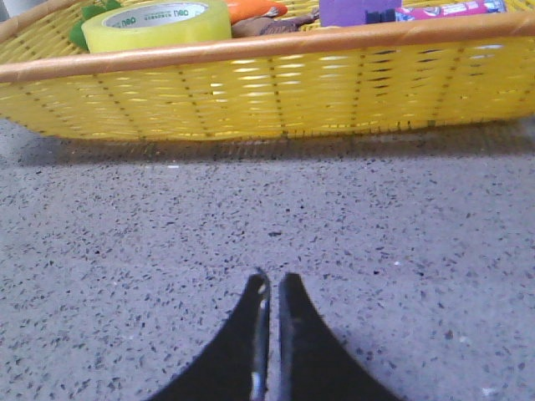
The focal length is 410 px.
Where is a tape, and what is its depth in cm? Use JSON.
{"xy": [153, 32], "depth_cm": 27.8}
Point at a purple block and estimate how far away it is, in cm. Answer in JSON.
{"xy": [349, 14], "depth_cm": 31.5}
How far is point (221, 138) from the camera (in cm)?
25.3
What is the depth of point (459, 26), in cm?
17.0
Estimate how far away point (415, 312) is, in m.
0.155
